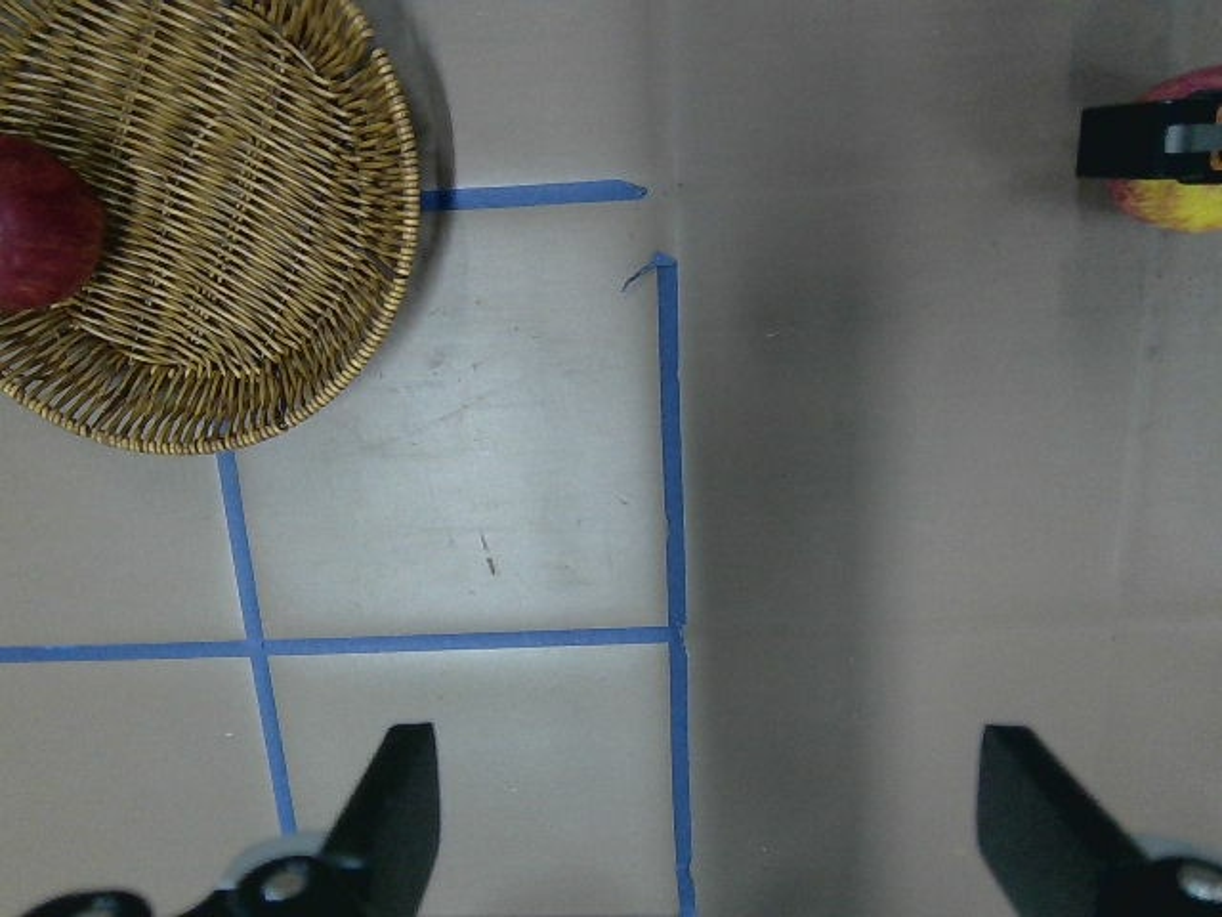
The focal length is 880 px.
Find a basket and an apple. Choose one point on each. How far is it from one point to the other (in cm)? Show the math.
Basket: pixel (239, 138), depth ≈ 41.8 cm
Apple: pixel (52, 218), depth ≈ 37.9 cm
Offset across the image ≈ 8.0 cm
Depth offset = 41.8 - 37.9 = 3.9 cm
Distance = sqrt(offset across the image^2 + depth offset^2) = sqrt(8.0^2 + 3.9^2) = 8.9 cm
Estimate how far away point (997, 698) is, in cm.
49.3
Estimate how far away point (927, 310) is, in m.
0.437
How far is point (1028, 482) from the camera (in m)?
0.459
